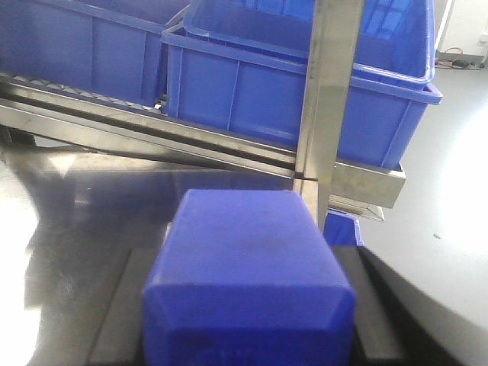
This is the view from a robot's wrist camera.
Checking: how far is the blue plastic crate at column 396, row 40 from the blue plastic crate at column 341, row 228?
Best guess: 23.1 in.

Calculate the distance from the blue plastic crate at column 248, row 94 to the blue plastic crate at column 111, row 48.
My estimate is 11.0 in.

